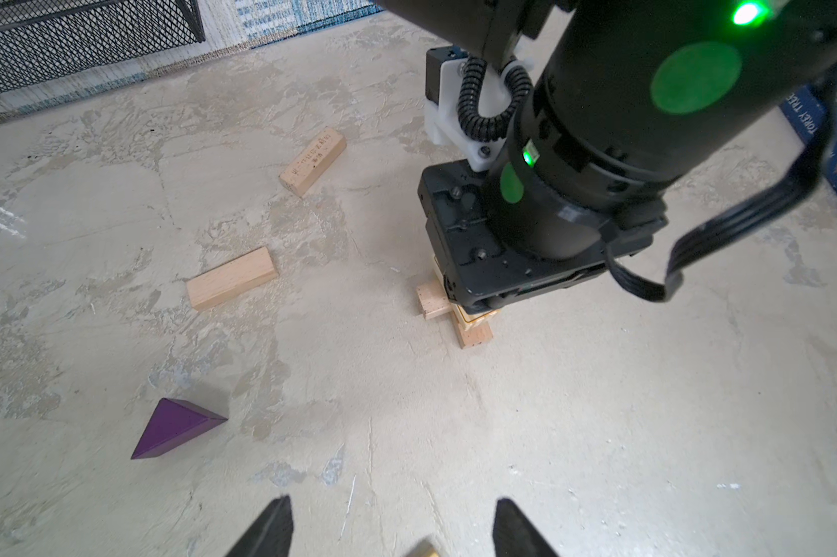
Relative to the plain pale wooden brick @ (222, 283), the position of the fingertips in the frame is lower.
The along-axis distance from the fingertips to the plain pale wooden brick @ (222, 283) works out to 21 centimeters.
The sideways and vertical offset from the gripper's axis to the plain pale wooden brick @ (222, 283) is 15 centimeters left and 4 centimeters down.
